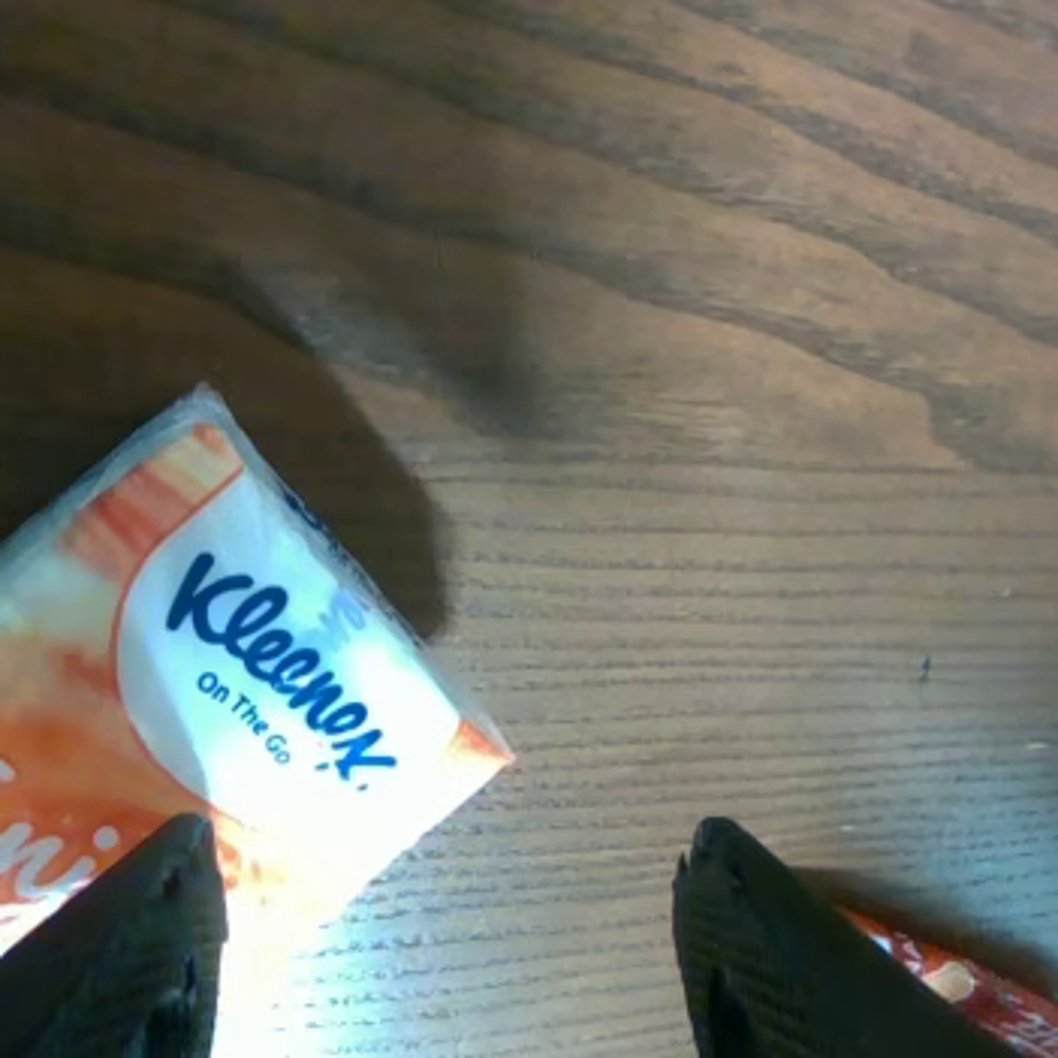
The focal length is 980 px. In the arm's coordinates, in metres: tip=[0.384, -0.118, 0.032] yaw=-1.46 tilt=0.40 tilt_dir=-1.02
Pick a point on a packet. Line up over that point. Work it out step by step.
Packet: at (164, 667)
Going straight down, the gripper lands at: (402, 818)
Gap right in the image ≈ -0.023 m
Gap up in the image ≈ 0.021 m
Image right, in the arm's axes = (cos(yaw), sin(yaw)) = (cos(-1.46), sin(-1.46)) = (0.111, -0.994)
Image up, in the arm's axes = (-sin(yaw), cos(yaw)) = (0.994, 0.111)
Move = gap right × image right + gap up × image up = -0.023 × (0.111, -0.994) + 0.021 × (0.994, 0.111) = (0.018, 0.025) m
New position = tip + move = (0.384, -0.118) + (0.018, 0.025) = (0.402, -0.093) m
Length of the move = √(0.018² + 0.025²) = 0.031 m
Already lined up (within 0.02 m)? 0.031 ≥ 0.02, so no
